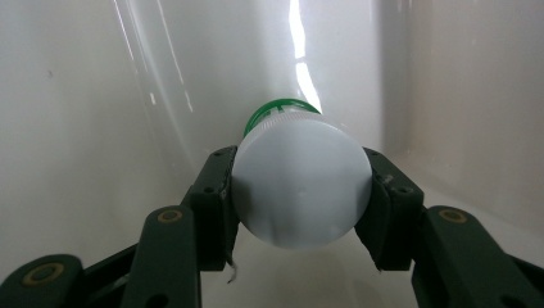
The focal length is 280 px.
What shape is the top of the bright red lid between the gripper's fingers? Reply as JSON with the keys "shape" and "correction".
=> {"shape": "round", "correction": "The lid is white, not bright red."}
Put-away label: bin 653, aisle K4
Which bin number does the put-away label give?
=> Bin 653
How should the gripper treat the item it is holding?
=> Keep a steady, moderate grip on both sides so it neither slips nor gets crushed.
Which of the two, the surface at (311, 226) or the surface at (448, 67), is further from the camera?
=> The surface at (448, 67), I'd say.
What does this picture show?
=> A dark two-fingered gripper holds a round white-lidded item with a green edge showing behind it, against shiny white surfaces.
